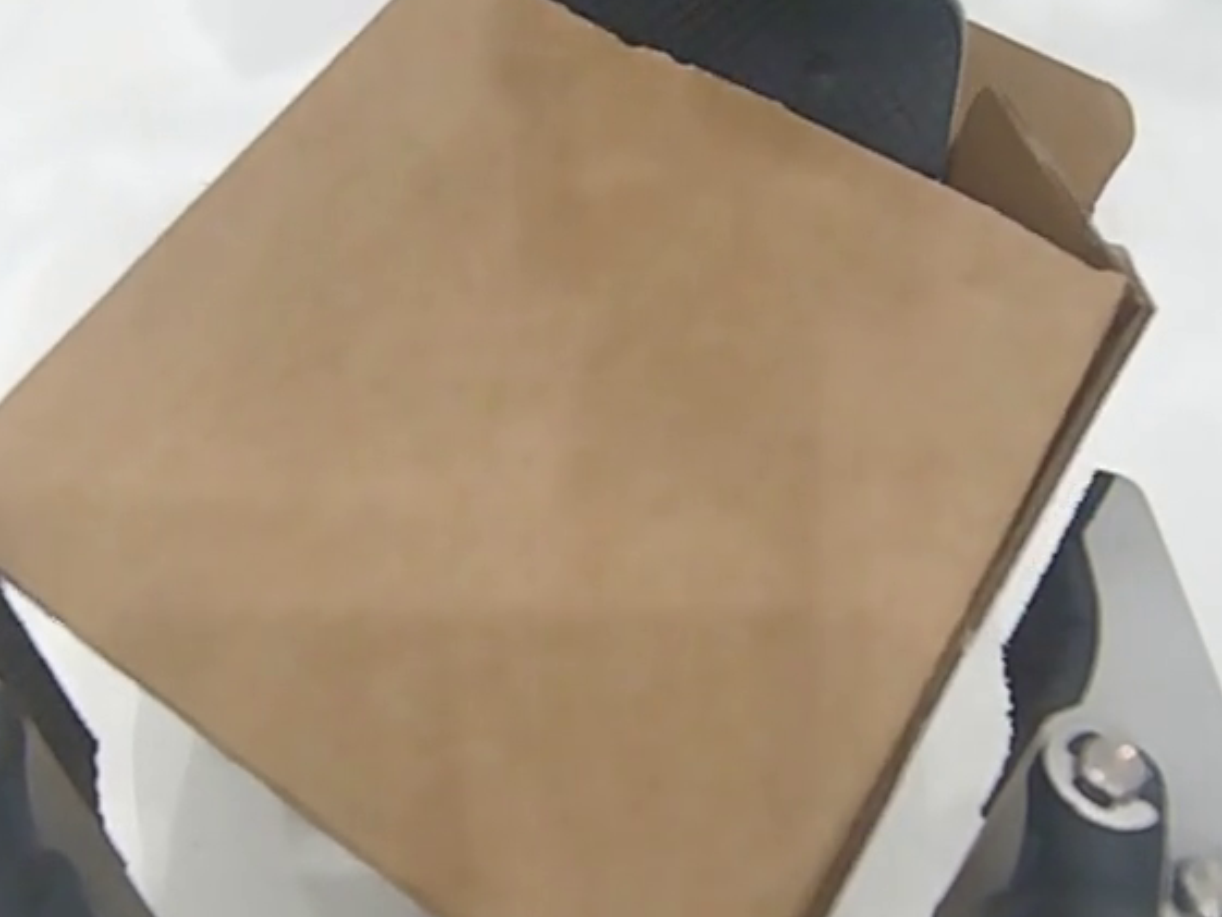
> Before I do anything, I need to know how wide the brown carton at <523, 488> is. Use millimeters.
84mm
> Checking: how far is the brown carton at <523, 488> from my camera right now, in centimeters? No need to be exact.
9cm
